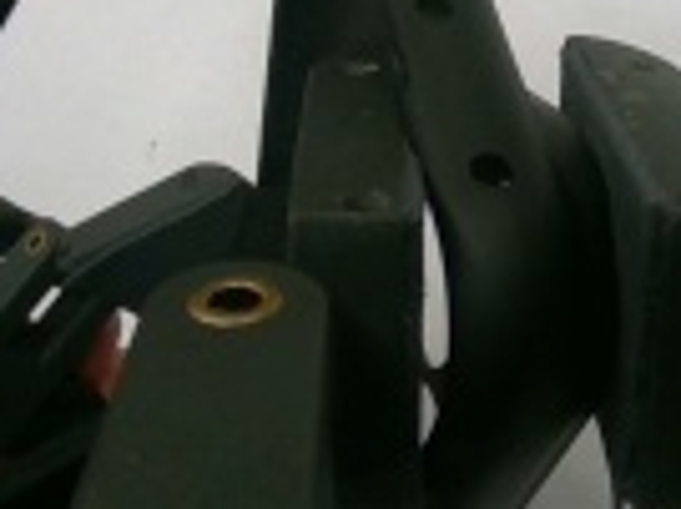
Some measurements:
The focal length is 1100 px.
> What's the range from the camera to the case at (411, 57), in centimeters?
9.9 centimeters
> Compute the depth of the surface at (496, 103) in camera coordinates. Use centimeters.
9.4 centimeters
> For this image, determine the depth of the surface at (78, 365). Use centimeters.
19.8 centimeters
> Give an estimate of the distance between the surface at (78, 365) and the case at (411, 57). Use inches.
4.6 inches
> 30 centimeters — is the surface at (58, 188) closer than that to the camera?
No
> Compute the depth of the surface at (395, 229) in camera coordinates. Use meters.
0.077 meters
